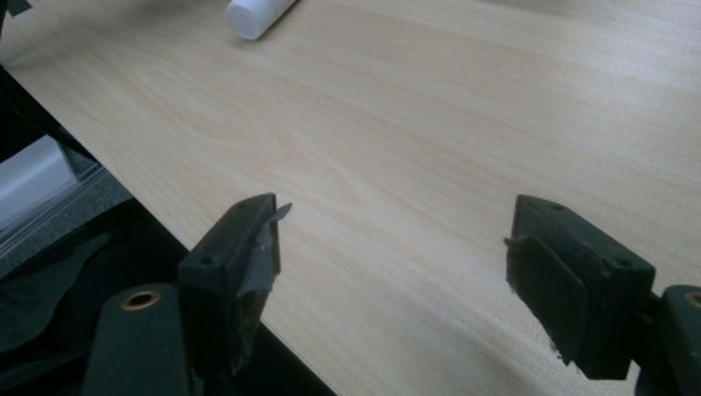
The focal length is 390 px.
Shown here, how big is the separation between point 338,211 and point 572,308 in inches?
4.31

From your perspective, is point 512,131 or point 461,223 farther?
point 512,131

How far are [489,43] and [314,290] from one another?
0.170m

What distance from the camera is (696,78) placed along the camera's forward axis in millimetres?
172

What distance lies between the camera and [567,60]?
196mm

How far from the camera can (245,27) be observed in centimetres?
26.8

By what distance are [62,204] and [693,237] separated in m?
1.218

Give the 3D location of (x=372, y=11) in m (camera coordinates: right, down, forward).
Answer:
(0.015, -0.129, 0.262)

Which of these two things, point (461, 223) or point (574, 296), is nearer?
point (574, 296)

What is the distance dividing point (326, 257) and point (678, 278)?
0.406ft

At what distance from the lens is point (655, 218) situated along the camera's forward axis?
0.139 m

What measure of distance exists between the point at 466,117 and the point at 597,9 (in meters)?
0.113

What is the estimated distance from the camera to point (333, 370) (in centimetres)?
13.2

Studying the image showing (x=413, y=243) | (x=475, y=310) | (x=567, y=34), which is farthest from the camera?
(x=567, y=34)

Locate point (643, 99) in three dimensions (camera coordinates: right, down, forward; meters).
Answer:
(0.134, -0.045, 0.171)

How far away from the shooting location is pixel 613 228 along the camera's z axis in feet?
0.459

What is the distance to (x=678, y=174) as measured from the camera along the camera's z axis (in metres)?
0.147

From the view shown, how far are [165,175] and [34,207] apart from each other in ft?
3.482

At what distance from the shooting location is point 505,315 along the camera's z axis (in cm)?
13.1

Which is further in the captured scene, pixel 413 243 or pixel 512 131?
pixel 512 131

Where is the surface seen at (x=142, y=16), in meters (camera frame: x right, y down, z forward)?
(-0.180, -0.158, 0.333)

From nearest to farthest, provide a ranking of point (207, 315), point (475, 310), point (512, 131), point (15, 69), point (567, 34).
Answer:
point (207, 315) < point (475, 310) < point (512, 131) < point (567, 34) < point (15, 69)

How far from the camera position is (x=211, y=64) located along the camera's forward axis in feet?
0.866
